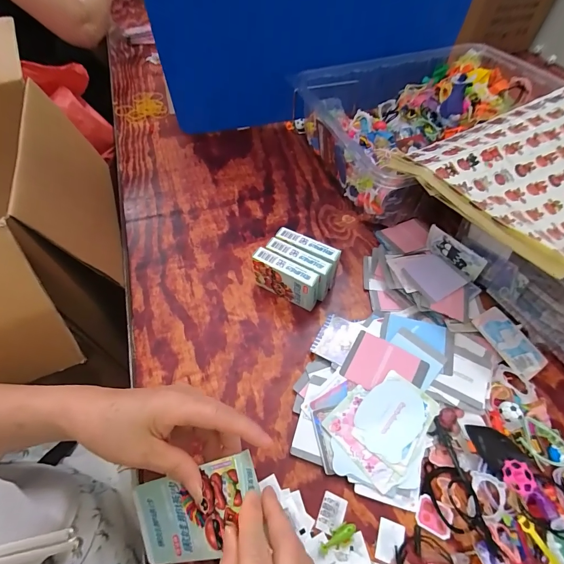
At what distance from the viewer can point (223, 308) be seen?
45.6 cm

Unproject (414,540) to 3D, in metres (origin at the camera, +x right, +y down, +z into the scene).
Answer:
(0.124, 0.243, 0.302)

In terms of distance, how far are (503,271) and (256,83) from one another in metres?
0.580

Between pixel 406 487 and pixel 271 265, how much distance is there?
0.282 metres

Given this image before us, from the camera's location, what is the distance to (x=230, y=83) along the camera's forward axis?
67.6 cm

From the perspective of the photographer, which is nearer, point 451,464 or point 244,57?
point 451,464

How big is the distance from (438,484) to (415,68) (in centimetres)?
73.7

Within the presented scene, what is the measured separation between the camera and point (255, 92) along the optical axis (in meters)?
0.695

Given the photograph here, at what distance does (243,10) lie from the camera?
1.360 feet

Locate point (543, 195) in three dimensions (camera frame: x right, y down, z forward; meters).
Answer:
(0.333, -0.110, 0.403)

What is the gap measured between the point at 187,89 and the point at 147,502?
77.7 centimetres

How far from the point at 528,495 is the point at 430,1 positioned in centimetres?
63.1

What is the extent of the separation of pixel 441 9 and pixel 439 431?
2.013 ft

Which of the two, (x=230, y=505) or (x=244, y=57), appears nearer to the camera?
(x=230, y=505)

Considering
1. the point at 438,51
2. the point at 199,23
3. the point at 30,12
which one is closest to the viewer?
the point at 199,23

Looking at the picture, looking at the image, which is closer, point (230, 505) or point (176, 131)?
point (230, 505)

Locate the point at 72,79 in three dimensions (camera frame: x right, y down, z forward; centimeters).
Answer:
(-45.0, -43.7, 69.0)

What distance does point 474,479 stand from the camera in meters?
0.317

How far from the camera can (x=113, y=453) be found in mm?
252

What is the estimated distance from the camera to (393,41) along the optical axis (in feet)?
1.864

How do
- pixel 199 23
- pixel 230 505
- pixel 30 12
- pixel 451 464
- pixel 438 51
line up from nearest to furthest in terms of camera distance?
pixel 230 505 → pixel 451 464 → pixel 199 23 → pixel 438 51 → pixel 30 12

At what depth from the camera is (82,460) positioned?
0.393 metres

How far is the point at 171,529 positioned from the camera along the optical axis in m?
0.275
